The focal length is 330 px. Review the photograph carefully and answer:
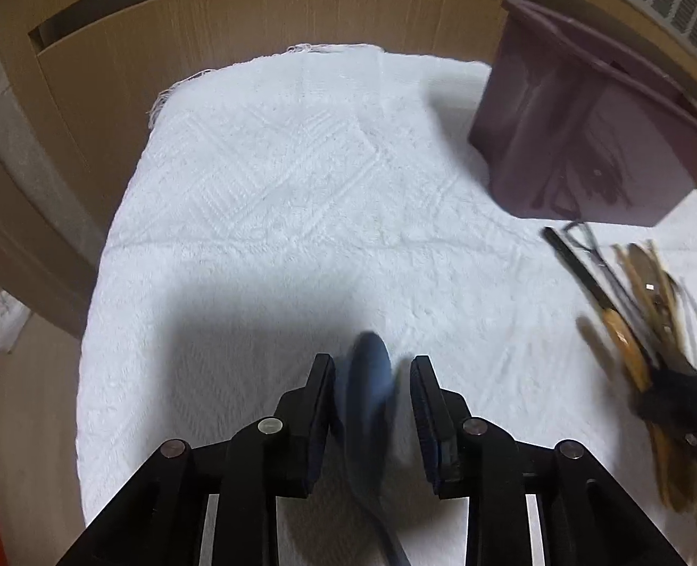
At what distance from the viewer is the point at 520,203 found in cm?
15.8

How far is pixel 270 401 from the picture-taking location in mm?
121

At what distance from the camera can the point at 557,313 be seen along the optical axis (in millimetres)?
143

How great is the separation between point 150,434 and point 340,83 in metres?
0.243

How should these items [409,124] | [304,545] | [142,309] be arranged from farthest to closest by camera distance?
[409,124] → [142,309] → [304,545]

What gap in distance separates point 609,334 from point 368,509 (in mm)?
150

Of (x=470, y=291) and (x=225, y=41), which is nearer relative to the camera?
(x=470, y=291)

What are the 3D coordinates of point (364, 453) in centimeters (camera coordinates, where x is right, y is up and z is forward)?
(0.5, -5.9, 10.3)

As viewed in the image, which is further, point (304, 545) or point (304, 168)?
point (304, 168)

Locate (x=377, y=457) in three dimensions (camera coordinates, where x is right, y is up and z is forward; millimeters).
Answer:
(10, -65, 109)

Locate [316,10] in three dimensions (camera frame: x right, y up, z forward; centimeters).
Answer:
(-2.9, 20.5, 18.4)

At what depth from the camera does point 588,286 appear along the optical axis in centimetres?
15.0

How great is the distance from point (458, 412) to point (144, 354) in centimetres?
13.0

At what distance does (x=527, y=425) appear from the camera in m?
0.118

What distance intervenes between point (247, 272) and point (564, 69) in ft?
0.543

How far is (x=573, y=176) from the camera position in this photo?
132 mm

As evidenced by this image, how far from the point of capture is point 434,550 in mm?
95

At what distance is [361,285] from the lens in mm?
144

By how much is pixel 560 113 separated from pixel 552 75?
1.7 cm

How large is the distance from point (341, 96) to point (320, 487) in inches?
9.05

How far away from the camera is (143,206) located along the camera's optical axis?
15.9 centimetres

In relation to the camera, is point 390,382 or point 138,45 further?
point 138,45

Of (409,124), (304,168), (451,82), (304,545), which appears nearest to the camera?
(304,545)
